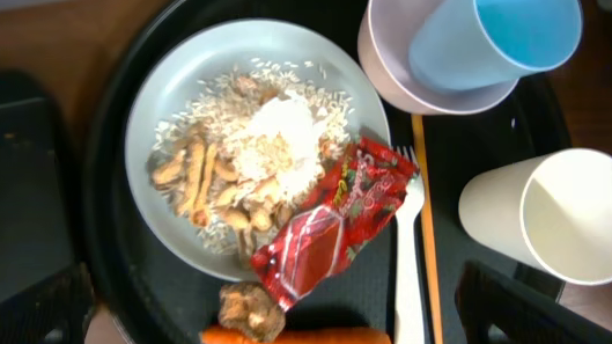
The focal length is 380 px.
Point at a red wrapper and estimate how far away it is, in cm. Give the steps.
Location: (349, 206)
Opposite edges: (271, 295), (396, 153)
Apparent span = sqrt((396 - 271)^2 + (295 - 153)^2) = 189 px
Physical span: about 12.9 cm
Distance from the camera = focal length * physical span / apparent span = 380 * 12.9 / 189 = 25.9 cm
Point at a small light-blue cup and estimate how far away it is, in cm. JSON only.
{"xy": [501, 33], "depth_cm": 25.7}
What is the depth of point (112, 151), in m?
0.267
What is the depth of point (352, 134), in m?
0.291
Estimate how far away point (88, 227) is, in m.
0.250
